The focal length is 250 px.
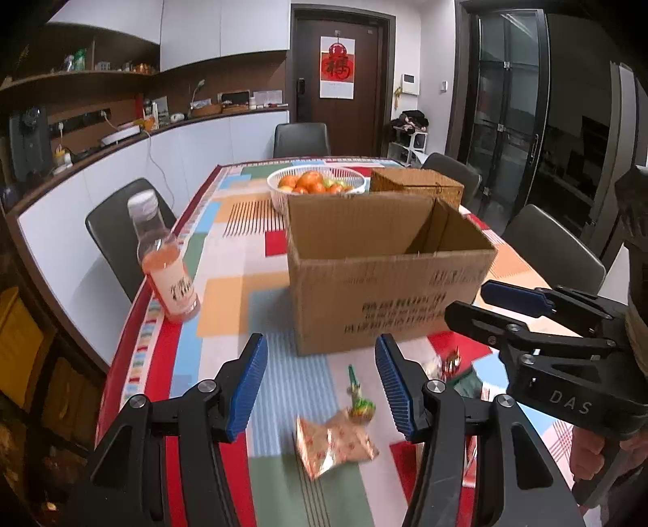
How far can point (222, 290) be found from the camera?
393 millimetres

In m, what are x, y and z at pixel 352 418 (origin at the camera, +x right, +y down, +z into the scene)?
(0.033, 0.150, 0.231)

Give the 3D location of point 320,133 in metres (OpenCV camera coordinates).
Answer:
(-0.002, -1.001, 1.546)

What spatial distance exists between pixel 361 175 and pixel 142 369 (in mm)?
655

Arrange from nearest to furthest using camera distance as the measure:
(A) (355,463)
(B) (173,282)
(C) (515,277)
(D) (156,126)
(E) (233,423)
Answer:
(E) (233,423)
(A) (355,463)
(B) (173,282)
(C) (515,277)
(D) (156,126)

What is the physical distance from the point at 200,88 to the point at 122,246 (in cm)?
181.0

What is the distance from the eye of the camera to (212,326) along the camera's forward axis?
334mm

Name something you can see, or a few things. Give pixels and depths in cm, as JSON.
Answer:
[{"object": "green wrapped candy", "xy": [359, 401], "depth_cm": 24.5}, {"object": "wicker box", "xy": [418, 187], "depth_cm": 55.9}, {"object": "open cardboard box", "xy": [388, 283], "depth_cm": 23.2}, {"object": "orange packet", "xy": [333, 444], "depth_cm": 18.6}]

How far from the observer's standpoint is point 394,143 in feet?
6.741

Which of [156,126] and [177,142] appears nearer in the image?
[156,126]

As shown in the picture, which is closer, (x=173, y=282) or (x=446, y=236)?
(x=173, y=282)

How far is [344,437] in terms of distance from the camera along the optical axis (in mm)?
196

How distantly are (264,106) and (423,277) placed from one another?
206.9cm

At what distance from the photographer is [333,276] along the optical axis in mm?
215

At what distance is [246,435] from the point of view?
0.219 m

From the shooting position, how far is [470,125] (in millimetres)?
1424

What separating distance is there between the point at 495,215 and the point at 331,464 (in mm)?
1896

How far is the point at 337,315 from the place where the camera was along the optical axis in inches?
9.93
